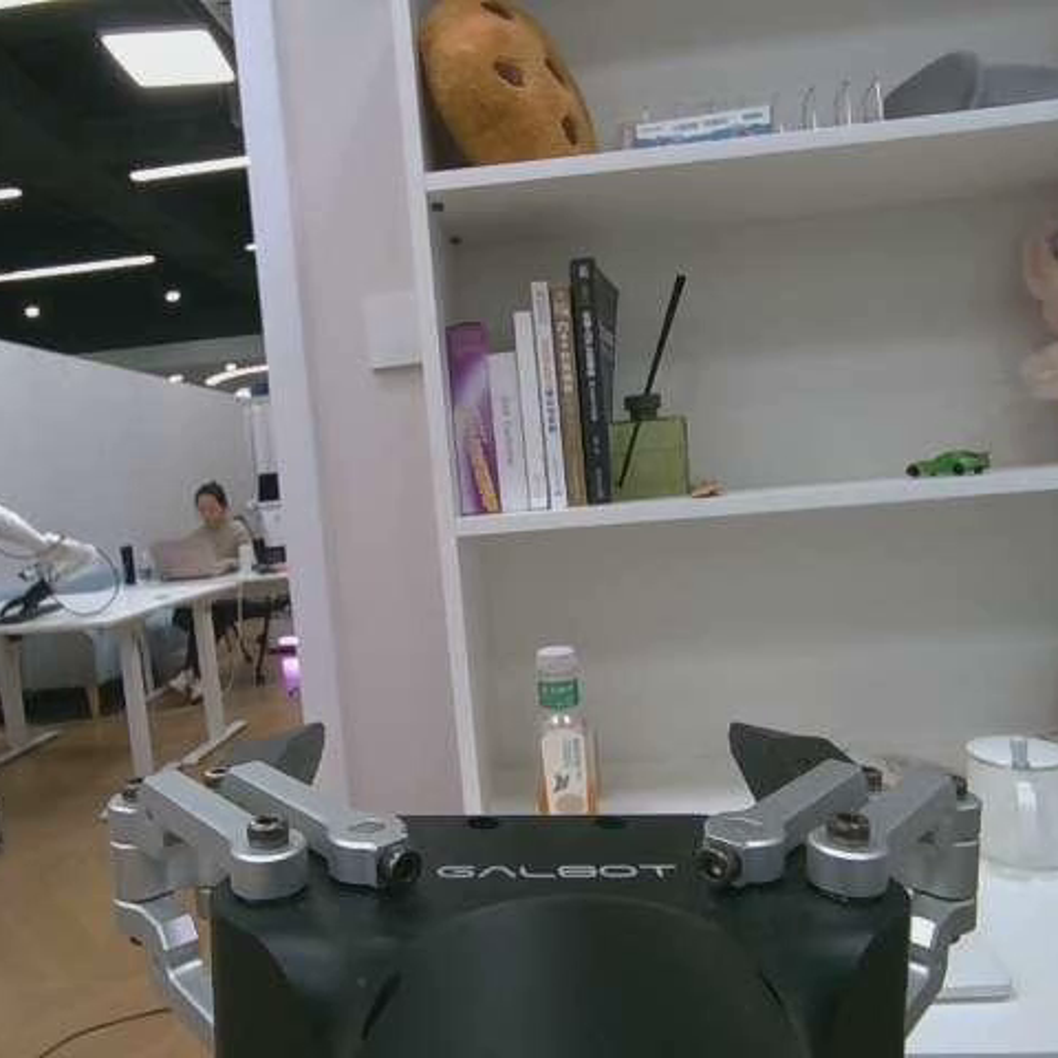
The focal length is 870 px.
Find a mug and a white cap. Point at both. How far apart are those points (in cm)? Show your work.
Mug: pixel (1021, 776), depth: about 75.6 cm
White cap: pixel (556, 662), depth: about 87.6 cm
Offset in the image plane: about 40.7 cm
Depth offset = 87.6 - 75.6 = 12.0 cm
Total distance = sqrt(offset in the image plane^2 + depth offset^2) = sqrt(40.7^2 + 12.0^2) = 42.4 cm
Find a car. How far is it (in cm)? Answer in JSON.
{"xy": [957, 461], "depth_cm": 88.8}
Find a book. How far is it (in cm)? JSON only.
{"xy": [468, 342], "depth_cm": 92.7}
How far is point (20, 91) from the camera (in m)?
5.113
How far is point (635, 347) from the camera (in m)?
1.089
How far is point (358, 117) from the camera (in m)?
1.102
